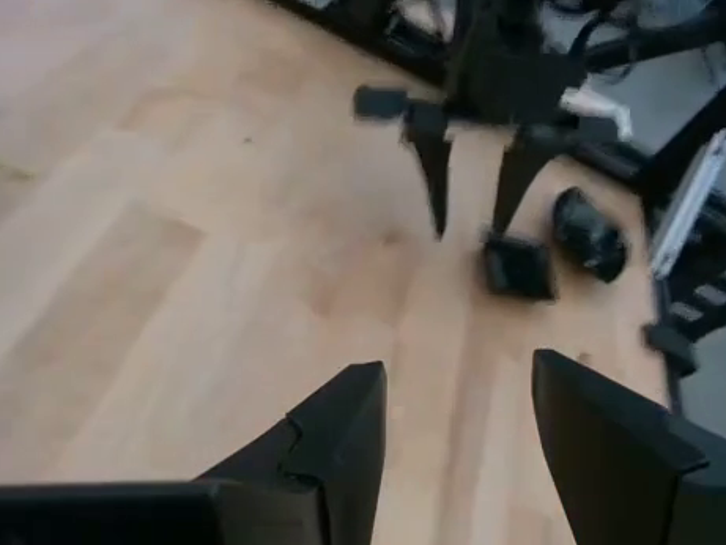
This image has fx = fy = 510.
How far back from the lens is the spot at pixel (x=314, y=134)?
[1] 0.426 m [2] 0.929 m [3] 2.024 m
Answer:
[1]
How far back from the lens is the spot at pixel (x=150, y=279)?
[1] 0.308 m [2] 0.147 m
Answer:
[1]
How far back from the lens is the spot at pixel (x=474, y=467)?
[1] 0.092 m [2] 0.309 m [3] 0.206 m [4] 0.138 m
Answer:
[2]
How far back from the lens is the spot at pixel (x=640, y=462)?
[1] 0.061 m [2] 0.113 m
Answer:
[1]
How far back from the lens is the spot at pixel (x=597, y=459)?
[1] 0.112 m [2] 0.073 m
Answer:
[2]
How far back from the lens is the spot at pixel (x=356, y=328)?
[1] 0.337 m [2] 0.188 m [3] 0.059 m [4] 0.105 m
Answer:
[1]
